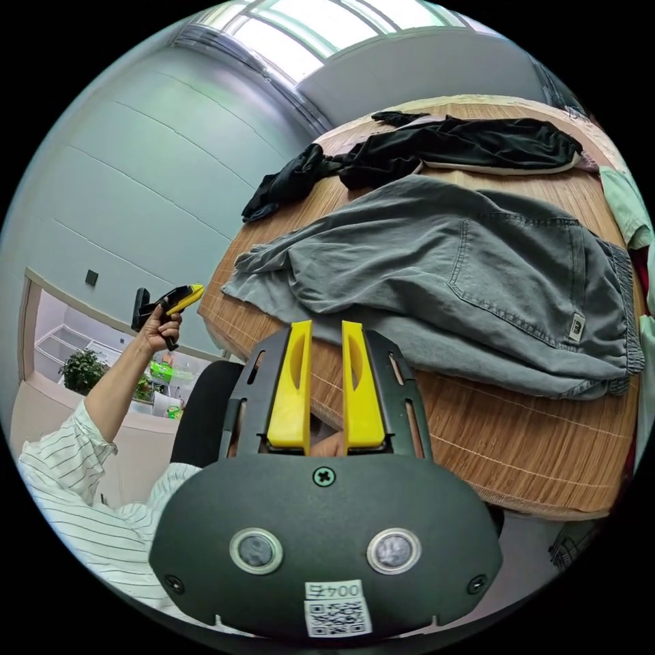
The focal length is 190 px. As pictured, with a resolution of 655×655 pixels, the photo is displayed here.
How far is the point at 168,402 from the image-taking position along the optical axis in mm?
2158

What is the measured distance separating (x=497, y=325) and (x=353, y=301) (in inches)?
8.43

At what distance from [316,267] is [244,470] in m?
0.420

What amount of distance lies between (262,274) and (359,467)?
654 mm

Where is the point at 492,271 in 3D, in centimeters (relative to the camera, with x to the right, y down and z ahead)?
(24.1, -8.8, 20.4)

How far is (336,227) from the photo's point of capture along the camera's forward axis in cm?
42.6

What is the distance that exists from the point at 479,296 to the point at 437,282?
6.3 centimetres

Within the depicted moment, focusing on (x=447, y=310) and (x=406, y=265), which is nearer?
(x=447, y=310)

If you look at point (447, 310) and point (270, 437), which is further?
point (447, 310)

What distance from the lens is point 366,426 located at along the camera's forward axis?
0.212 feet

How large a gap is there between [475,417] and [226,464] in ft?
0.851

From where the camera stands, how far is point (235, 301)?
68.5cm

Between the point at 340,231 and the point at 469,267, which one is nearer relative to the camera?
the point at 469,267

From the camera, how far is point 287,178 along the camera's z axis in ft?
2.039

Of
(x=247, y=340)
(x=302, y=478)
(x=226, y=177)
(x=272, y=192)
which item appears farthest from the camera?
(x=226, y=177)

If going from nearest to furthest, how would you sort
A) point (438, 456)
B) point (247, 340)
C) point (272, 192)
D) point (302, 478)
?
1. point (302, 478)
2. point (438, 456)
3. point (247, 340)
4. point (272, 192)

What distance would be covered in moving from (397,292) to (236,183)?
6.642 feet

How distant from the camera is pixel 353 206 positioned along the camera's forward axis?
40.5 cm

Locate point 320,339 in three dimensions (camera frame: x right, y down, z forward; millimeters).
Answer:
(-10, 14, 370)

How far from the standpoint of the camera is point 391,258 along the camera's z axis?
0.322 m

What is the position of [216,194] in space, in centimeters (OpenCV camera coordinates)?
(-99.7, -126.4, 130.8)

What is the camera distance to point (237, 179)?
1.384m

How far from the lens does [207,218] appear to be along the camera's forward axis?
4.395 ft
